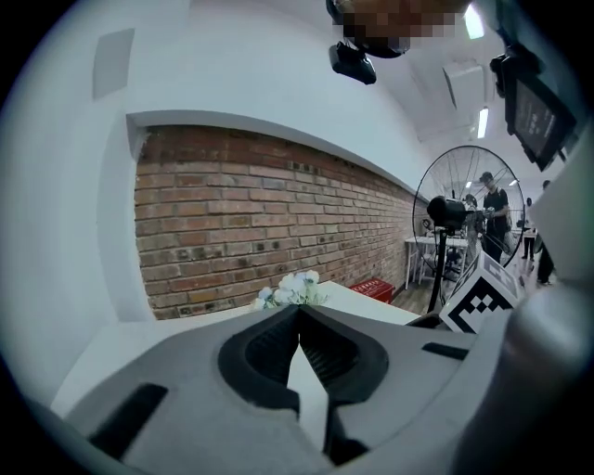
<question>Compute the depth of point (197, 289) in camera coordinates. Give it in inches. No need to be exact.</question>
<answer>19 in.</answer>
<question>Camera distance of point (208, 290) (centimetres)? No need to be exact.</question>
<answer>50 cm.</answer>
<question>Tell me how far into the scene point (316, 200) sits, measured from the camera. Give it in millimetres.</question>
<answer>793 mm.</answer>
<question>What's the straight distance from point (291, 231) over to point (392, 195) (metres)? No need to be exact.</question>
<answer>1.37 m.</answer>
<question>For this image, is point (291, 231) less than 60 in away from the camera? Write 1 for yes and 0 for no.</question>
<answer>1</answer>
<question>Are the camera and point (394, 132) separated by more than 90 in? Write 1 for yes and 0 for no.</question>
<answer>0</answer>
